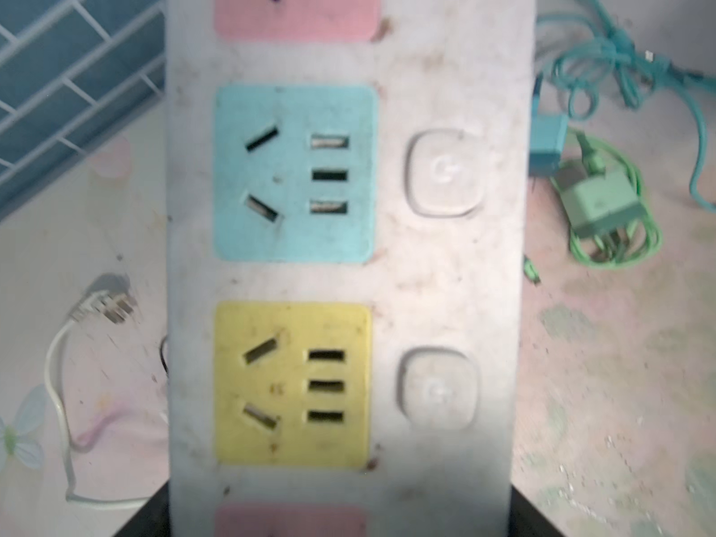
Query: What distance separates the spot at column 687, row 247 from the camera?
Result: about 30.0 cm
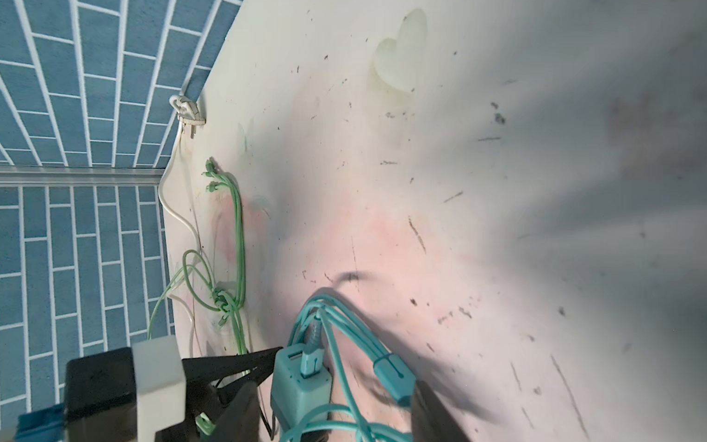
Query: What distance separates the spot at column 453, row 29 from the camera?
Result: about 13.0 cm
